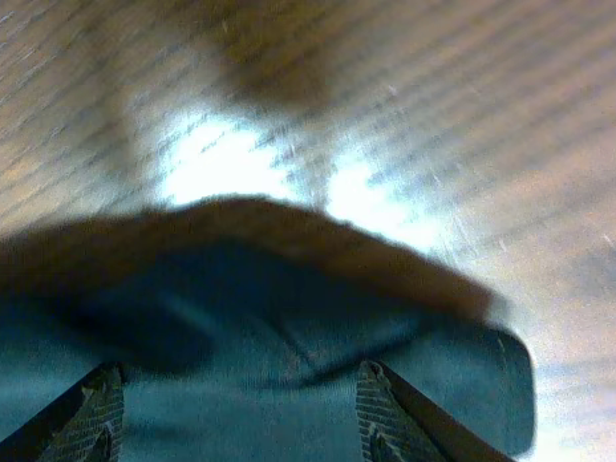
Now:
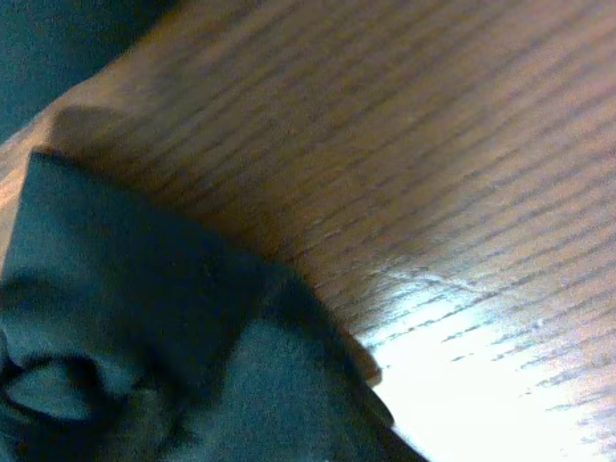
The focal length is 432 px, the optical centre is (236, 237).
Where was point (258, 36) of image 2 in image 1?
out of view
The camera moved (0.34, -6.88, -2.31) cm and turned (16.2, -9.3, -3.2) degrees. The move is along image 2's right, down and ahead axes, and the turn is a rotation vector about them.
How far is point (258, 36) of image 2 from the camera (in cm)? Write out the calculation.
In image 1: out of view, so can't triangulate
Depth ≈ 8.4 cm
